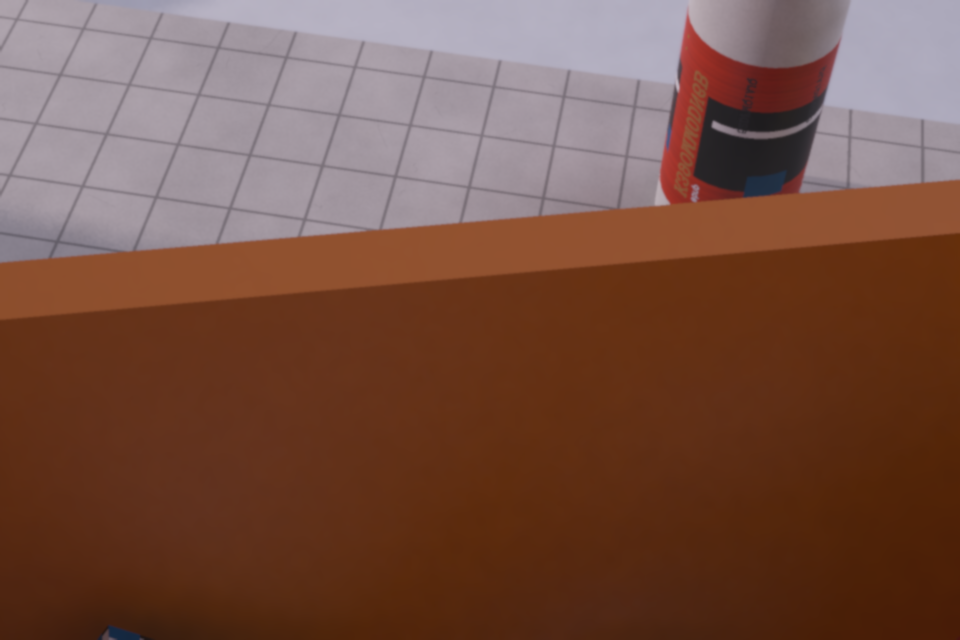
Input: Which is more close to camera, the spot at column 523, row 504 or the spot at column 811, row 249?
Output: The spot at column 811, row 249
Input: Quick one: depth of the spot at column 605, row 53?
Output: 1.884m
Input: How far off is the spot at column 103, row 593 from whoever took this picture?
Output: 0.336m
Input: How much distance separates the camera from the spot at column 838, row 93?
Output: 1.853m
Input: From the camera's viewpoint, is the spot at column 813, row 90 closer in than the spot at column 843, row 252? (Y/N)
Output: N
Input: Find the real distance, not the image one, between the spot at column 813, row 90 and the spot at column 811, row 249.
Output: 0.247m
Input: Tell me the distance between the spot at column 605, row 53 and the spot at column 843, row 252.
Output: 1.631m
